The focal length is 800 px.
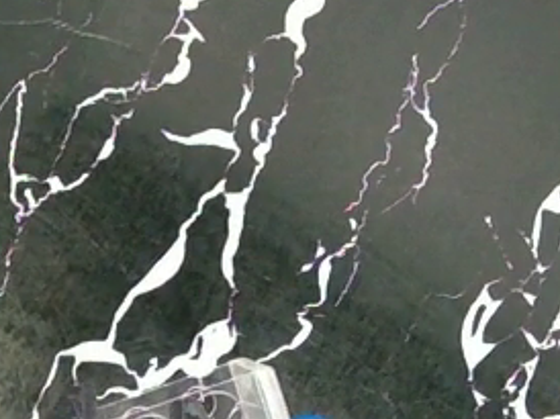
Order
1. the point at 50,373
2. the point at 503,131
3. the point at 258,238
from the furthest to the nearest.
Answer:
the point at 503,131, the point at 258,238, the point at 50,373

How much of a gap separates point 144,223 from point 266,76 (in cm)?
6.0

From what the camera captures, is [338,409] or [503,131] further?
[503,131]

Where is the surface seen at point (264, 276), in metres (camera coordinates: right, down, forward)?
(-0.005, 0.021, 0.250)

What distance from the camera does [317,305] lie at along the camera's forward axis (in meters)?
0.254

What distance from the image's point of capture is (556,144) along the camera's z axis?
281 mm

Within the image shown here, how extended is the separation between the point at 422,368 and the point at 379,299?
0.027 m

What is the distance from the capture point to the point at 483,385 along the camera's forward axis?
266 millimetres

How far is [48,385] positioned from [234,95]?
106 millimetres

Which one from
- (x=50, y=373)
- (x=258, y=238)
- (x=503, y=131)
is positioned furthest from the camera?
(x=503, y=131)

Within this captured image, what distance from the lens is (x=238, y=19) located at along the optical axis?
0.256 m

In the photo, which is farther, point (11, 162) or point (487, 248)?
point (487, 248)

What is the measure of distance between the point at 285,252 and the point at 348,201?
0.026 meters

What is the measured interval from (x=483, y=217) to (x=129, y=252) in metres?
0.115

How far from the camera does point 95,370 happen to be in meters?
0.233

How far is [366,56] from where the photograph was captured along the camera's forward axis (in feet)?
0.873

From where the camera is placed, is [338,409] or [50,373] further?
[338,409]

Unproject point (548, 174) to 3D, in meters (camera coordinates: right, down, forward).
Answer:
(0.086, -0.010, 0.279)

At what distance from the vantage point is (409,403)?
10.20 inches

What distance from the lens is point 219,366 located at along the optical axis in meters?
0.243

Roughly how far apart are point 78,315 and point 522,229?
14.6 centimetres

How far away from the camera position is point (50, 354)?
230 millimetres

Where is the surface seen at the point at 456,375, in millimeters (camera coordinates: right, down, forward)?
(56, 54, 264)
